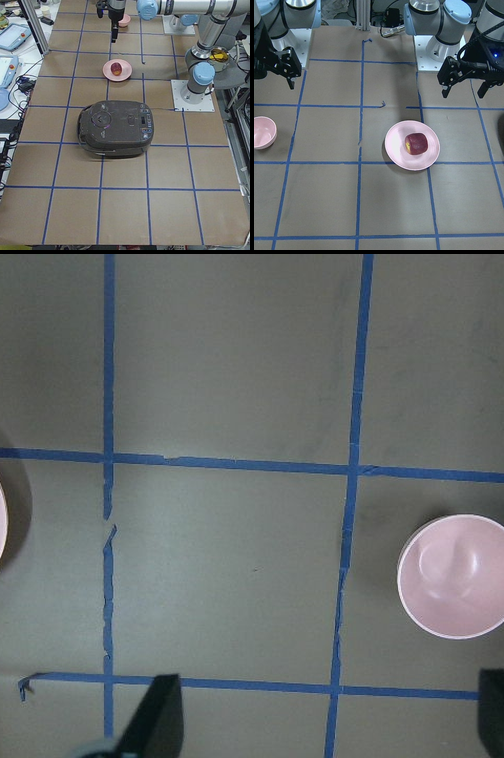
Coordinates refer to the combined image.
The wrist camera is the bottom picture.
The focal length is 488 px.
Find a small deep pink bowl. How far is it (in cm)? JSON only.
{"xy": [462, 576], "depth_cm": 49.4}
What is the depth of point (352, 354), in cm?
46.6
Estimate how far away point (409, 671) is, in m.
0.518
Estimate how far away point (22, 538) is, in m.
0.489
